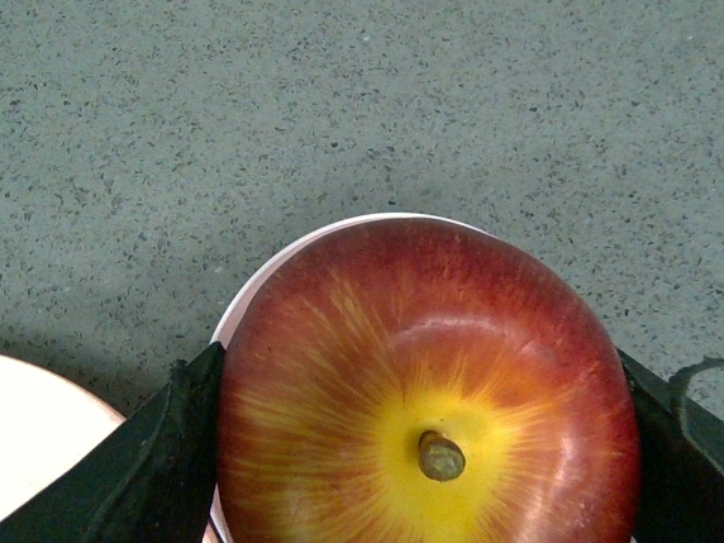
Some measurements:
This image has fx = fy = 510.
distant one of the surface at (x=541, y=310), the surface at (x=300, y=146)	surface at (x=300, y=146)
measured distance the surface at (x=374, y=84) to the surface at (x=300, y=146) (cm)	4.7
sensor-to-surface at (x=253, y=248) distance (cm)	20.1
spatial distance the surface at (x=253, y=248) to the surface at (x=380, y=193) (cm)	5.8
